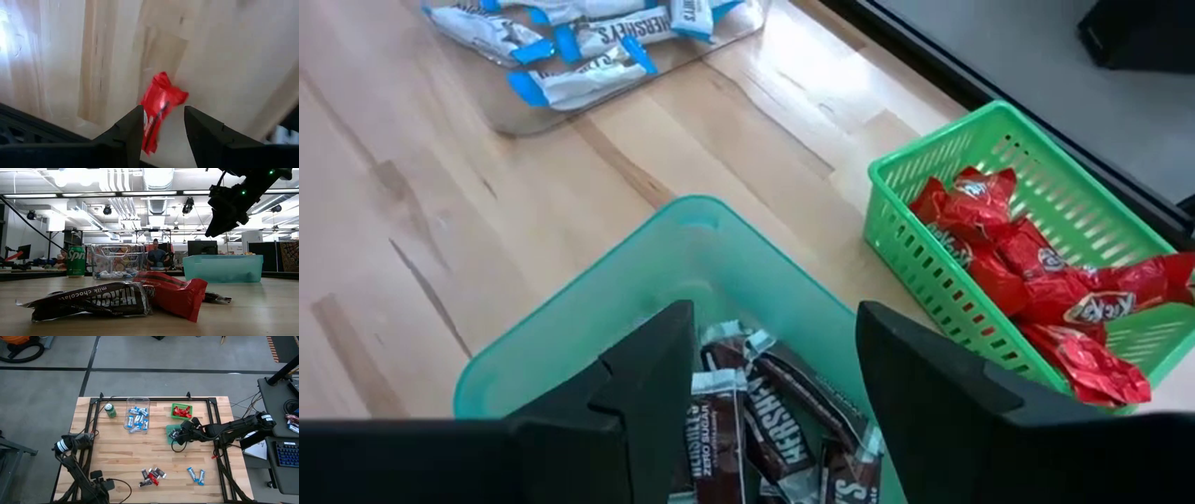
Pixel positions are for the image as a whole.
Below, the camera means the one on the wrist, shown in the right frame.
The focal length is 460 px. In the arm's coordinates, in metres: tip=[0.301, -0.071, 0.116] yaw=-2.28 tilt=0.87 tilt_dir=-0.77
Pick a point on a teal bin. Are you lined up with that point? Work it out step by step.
Teal bin: at (553, 352)
Going straight down, the gripper lands at: (751, 409)
Gap right in the picture ≈ -0.087 m
Gap up in the picture ≈ 0.020 m
Picture right, in the arm's axes = (cos(yaw), sin(yaw)) = (cos(-2.28), sin(-2.28)) = (-0.651, -0.759)
Picture up, in the arm's axes = (-sin(yaw), cos(yaw)) = (0.759, -0.651)
Move = gap right × picture right + gap up × picture up = -0.087 × (-0.651, -0.759) + 0.020 × (0.759, -0.651) = (0.072, 0.053) m
New position = tip + move = (0.301, -0.071) + (0.072, 0.053) = (0.373, -0.018) m
Length of the move = √(0.072² + 0.053²) = 0.089 m
Lined up (within 0.02 m)? 0.089 ≥ 0.02, so no
